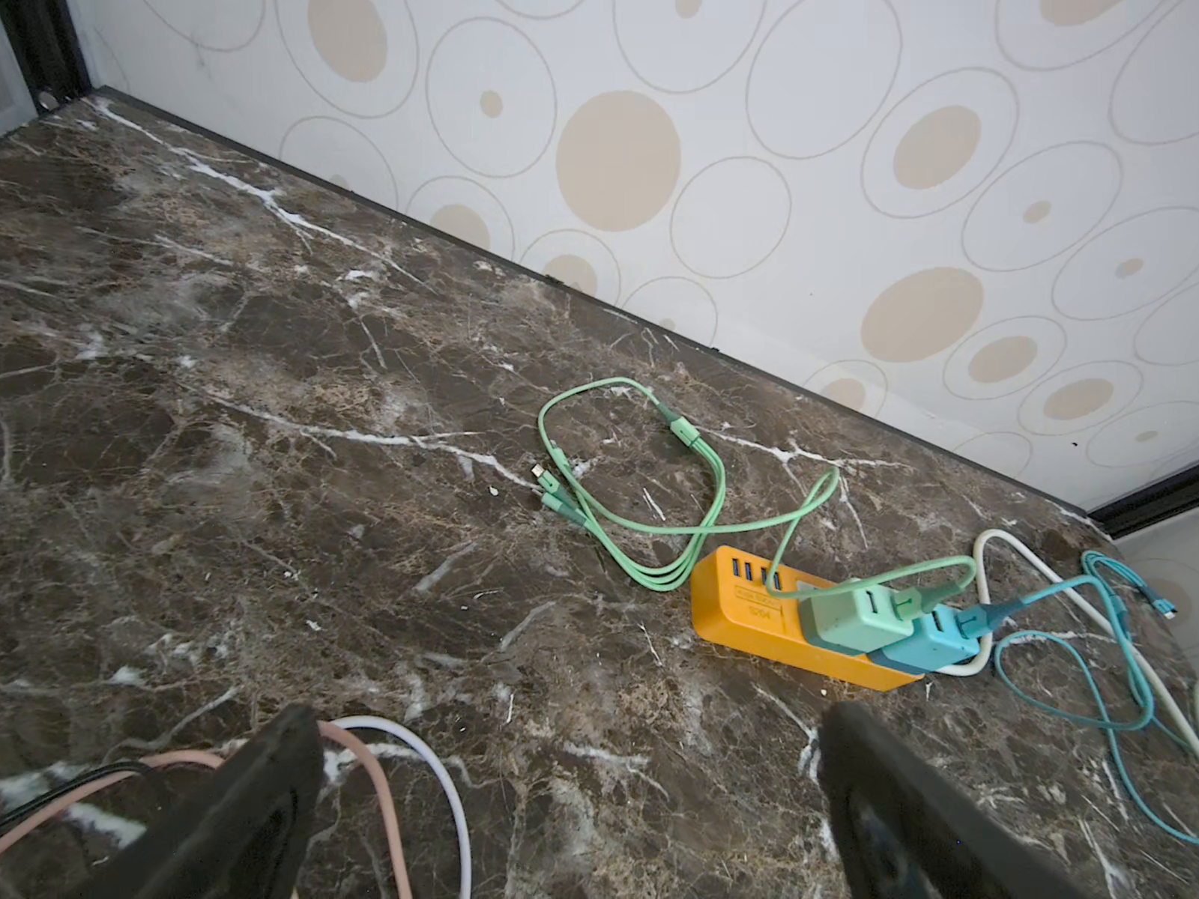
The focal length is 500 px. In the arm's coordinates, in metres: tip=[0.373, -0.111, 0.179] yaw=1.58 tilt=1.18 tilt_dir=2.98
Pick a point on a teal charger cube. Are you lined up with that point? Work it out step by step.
Teal charger cube: pixel (856, 619)
Going straight down, the gripper lands at: (410, 825)
Offset right in the image ≈ 0.216 m
Offset up in the image ≈ 0.088 m
Image right, in the arm's axes = (cos(yaw), sin(yaw)) = (cos(1.58), sin(1.58)) = (-0.009, 1.000)
Image up, in the arm's axes = (-sin(yaw), cos(yaw)) = (-1.000, -0.009)
Move = offset right * image right + offset up * image up = 0.216 * (-0.009, 1.000) + 0.088 * (-1.000, -0.009) = (-0.090, 0.215) m
Goal = tip + move = (0.373, -0.111) + (-0.090, 0.215) = (0.283, 0.104) m
Distance to move = sqrt((-0.090)^2 + 0.215^2) = 0.233 m
Lined up (within 0.02 m)? 0.233 >= 0.02, so no
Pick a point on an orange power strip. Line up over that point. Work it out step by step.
Orange power strip: pixel (742, 619)
Going straight down, the gripper lands at: (410, 825)
Offset right in the image ≈ 0.172 m
Offset up in the image ≈ 0.096 m
Image right, in the arm's axes = (cos(yaw), sin(yaw)) = (cos(1.58), sin(1.58)) = (-0.009, 1.000)
Image up, in the arm's axes = (-sin(yaw), cos(yaw)) = (-1.000, -0.009)
Move = offset right * image right + offset up * image up = 0.172 * (-0.009, 1.000) + 0.096 * (-1.000, -0.009) = (-0.098, 0.171) m
Goal = tip + move = (0.373, -0.111) + (-0.098, 0.171) = (0.275, 0.060) m
Distance to move = sqrt((-0.098)^2 + 0.171^2) = 0.197 m
Lined up before moving (within 0.02 m)? 0.197 >= 0.02, so no
